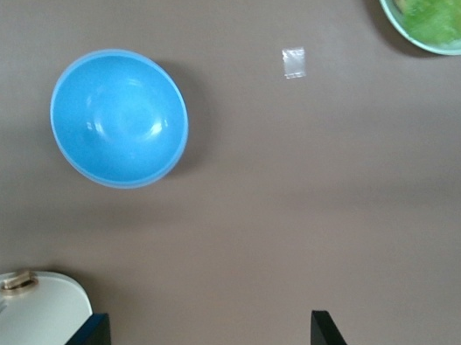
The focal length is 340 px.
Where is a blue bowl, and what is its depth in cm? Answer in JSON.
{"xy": [119, 118], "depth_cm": 37.9}
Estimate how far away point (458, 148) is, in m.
0.431
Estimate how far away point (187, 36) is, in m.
0.371
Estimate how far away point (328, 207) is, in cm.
44.1
